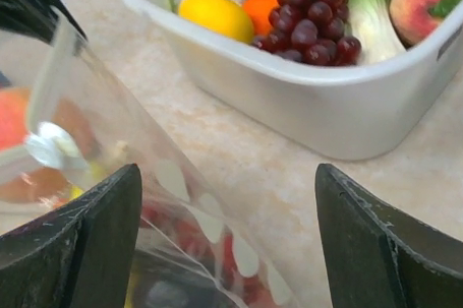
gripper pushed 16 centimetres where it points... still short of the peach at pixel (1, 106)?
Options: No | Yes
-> No
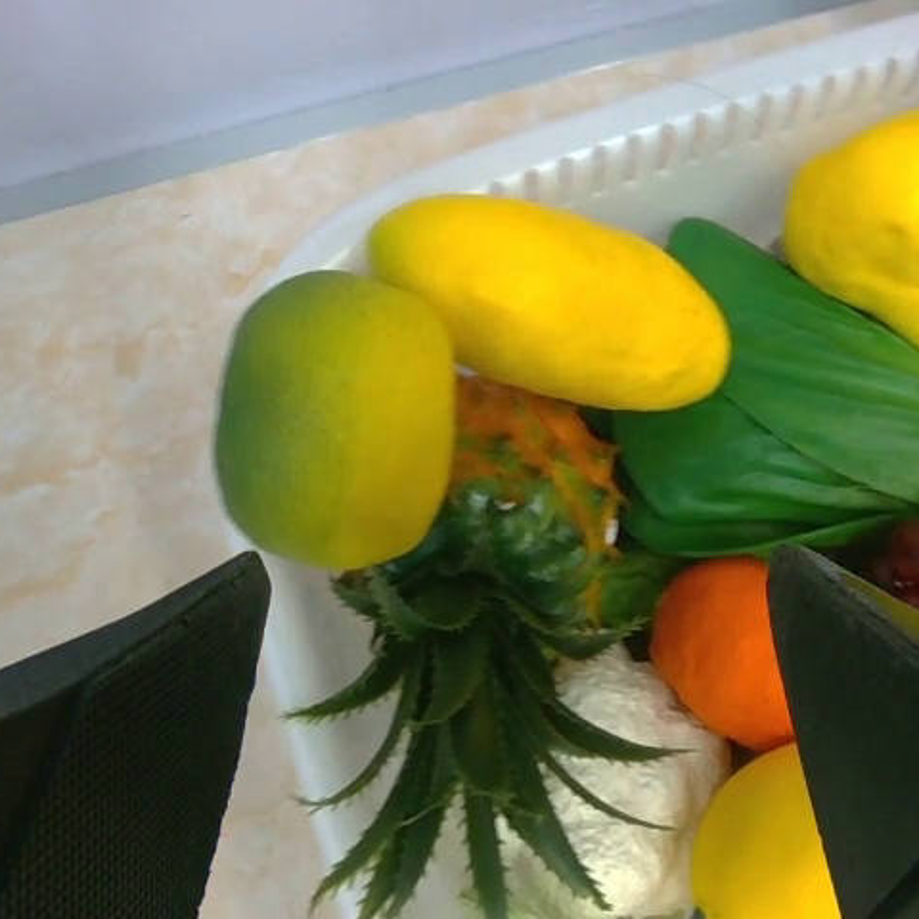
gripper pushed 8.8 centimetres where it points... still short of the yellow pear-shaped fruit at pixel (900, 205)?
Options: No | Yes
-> Yes
